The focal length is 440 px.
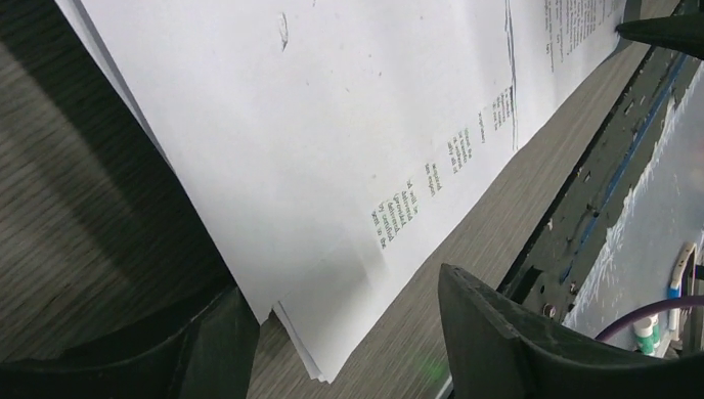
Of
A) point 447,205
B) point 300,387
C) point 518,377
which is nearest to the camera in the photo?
point 518,377

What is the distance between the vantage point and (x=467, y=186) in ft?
0.721

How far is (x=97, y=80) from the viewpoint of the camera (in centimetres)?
11.4

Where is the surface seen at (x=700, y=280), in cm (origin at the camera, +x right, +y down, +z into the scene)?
(60.1, 14.0, 74.0)

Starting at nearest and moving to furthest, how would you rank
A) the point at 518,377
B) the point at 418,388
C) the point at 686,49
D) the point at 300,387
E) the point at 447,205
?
the point at 518,377 → the point at 300,387 → the point at 447,205 → the point at 418,388 → the point at 686,49

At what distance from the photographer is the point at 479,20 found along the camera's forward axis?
0.200 metres

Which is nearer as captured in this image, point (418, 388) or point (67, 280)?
point (67, 280)

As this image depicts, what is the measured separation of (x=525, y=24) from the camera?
22.9 cm

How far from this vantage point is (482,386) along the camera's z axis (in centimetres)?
9.2

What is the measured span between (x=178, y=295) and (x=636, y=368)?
0.417ft

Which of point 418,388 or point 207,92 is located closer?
point 207,92

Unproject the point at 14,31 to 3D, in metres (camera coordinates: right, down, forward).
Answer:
(-0.076, -0.038, 0.102)

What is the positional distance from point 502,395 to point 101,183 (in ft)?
0.360

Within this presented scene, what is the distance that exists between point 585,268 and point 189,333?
377 millimetres

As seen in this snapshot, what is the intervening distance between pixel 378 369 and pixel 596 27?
0.263 m

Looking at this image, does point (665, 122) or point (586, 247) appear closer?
point (586, 247)

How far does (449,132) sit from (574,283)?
238 mm

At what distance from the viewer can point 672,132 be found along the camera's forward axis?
1.642 feet

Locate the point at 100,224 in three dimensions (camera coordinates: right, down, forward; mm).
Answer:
(-68, 7, 120)

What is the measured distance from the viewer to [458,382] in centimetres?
11.3

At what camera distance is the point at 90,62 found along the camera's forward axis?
4.44 inches

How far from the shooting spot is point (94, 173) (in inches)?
4.61

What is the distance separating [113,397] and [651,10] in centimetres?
48.7
